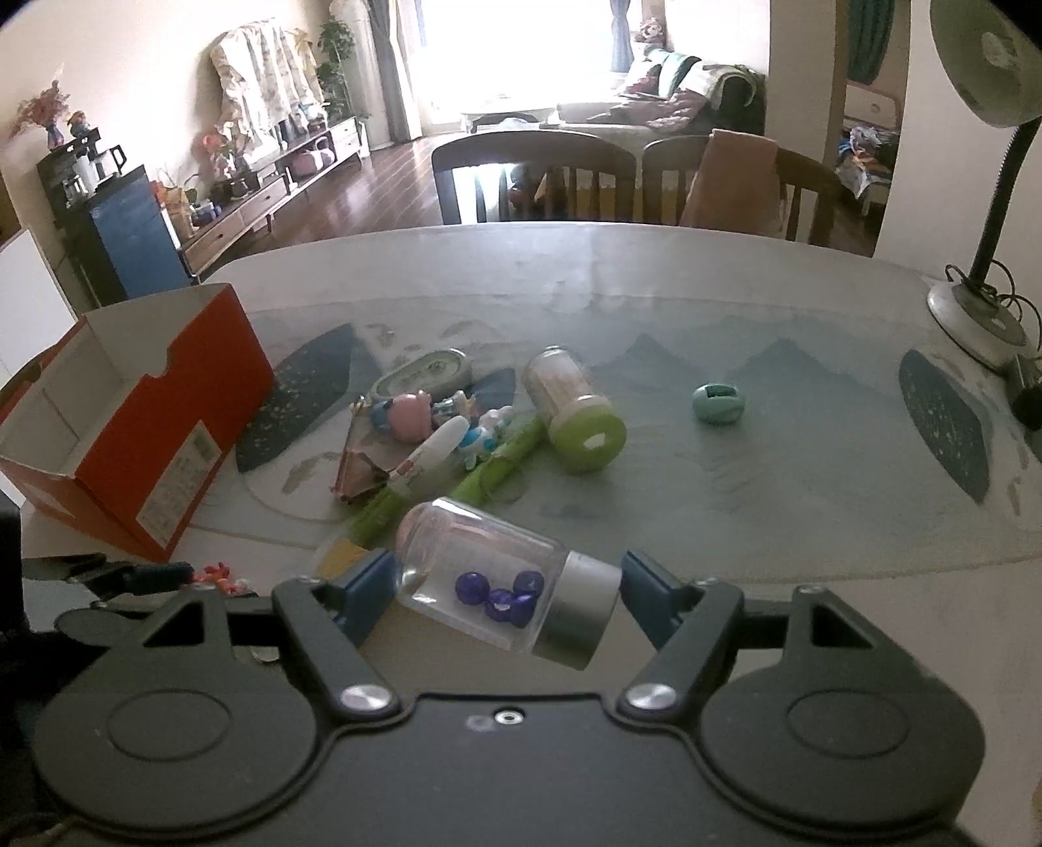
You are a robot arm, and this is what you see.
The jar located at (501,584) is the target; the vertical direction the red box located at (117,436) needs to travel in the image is down.
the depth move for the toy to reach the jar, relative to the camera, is closer
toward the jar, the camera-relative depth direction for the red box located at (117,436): closer
